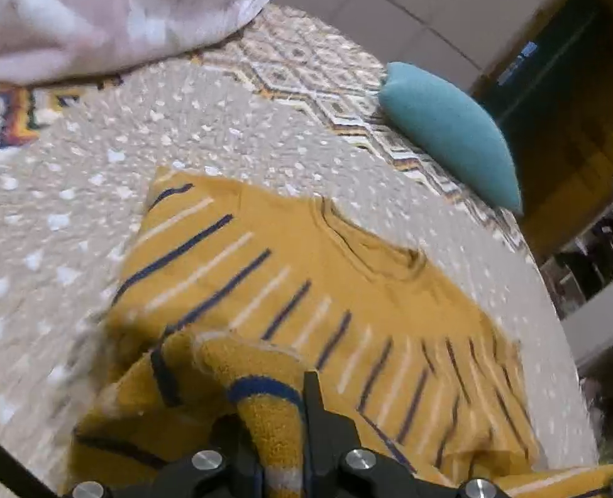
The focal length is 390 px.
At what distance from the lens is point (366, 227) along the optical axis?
1.502 ft

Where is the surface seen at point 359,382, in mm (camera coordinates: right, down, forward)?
(40, 97, 268)

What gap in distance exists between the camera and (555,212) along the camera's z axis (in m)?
2.086

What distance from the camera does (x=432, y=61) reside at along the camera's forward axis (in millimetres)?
1975

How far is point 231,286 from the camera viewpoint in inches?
10.09

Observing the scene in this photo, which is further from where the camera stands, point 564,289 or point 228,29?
point 564,289

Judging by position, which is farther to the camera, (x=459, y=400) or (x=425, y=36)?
(x=425, y=36)

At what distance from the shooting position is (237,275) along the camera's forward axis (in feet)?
0.877

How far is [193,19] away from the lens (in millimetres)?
496

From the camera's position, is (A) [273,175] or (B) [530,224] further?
(B) [530,224]

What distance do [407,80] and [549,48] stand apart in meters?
2.100

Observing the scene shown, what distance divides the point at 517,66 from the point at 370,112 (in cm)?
204.6

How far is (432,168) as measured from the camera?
76.7 centimetres

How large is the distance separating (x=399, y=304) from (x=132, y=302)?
0.254 m

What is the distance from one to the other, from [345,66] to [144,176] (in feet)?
2.718

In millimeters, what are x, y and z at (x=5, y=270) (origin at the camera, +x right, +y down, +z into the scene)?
(-189, 9, 189)

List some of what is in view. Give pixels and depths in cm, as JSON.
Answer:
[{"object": "sweater", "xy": [320, 288], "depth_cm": 31.6}, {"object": "smooth teal cushion", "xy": [452, 138], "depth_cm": 77.3}]

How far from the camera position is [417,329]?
13.85 inches
